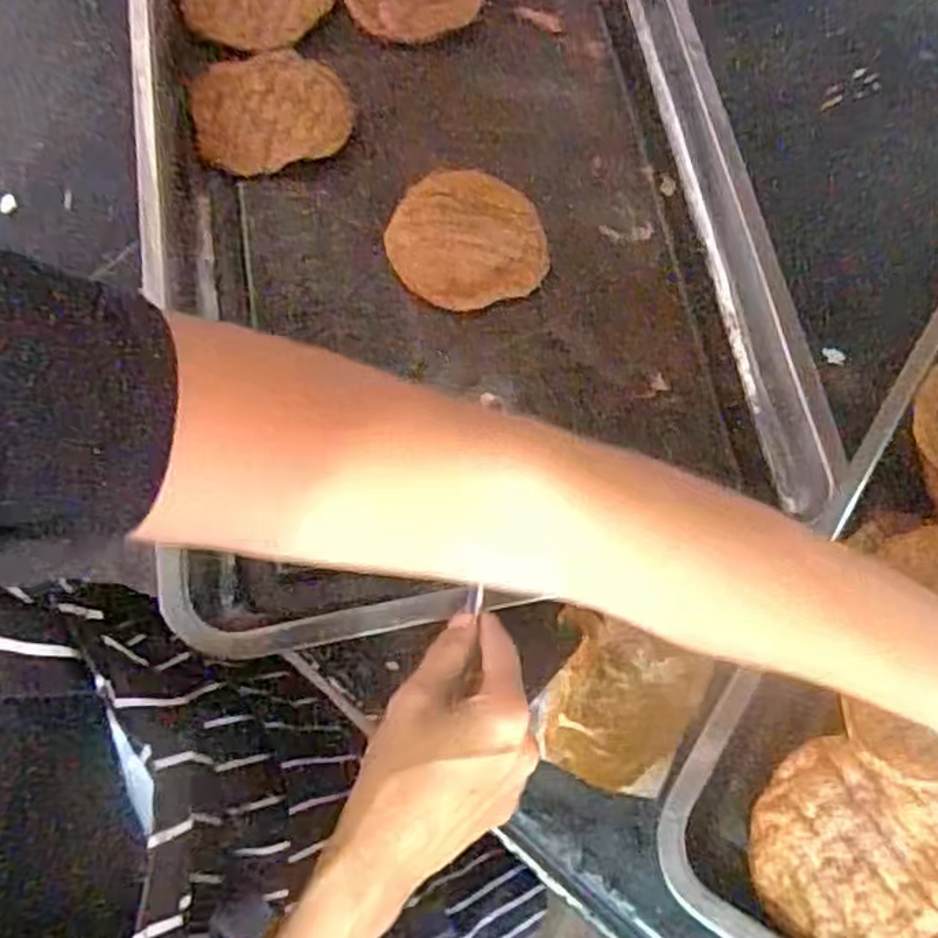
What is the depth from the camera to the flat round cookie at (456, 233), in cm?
55.6
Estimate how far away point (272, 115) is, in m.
0.573
